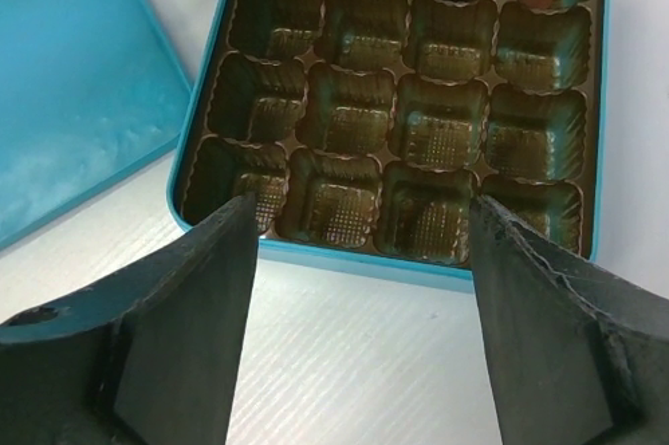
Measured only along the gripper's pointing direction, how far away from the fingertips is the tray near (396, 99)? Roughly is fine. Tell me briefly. About 0.12 meters.
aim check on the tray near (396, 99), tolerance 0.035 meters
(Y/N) N
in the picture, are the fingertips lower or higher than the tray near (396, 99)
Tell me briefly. In the picture, the fingertips appear lower than the tray near (396, 99).
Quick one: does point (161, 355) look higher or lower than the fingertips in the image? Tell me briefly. Point (161, 355) is lower in the image.
